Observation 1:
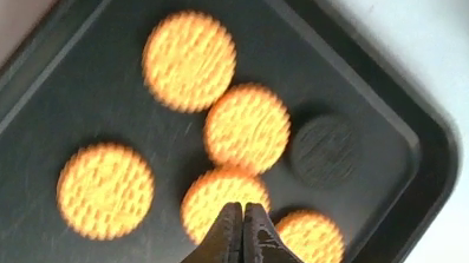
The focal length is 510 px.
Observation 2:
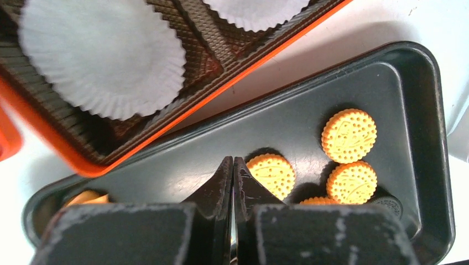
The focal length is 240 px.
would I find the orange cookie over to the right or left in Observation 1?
left
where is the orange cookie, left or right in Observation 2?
right
